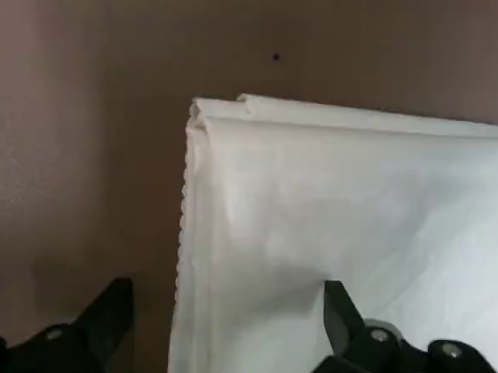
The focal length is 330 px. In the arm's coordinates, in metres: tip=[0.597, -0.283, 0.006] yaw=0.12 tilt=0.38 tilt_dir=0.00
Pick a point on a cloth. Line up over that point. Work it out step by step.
Cloth: at (389, 204)
Going straight down, the gripper lands at: (229, 285)
Gap right in the image ≈ 0.076 m
Gap up in the image ≈ 0.037 m
Image right, in the arm's axes = (cos(yaw), sin(yaw)) = (cos(0.12), sin(0.12)) = (0.993, 0.120)
Image up, in the arm's axes = (-sin(yaw), cos(yaw)) = (-0.120, 0.993)
Move = gap right · image right + gap up · image up = 0.076 · (0.993, 0.120) + 0.037 · (-0.120, 0.993) = (0.071, 0.046) m
Target = tip + move = (0.597, -0.283) + (0.071, 0.046) = (0.668, -0.237) m
Distance to move = √(0.071² + 0.046²) = 0.085 m
Lined up before moving (within 0.02 m)? 0.085 ≥ 0.02, so no
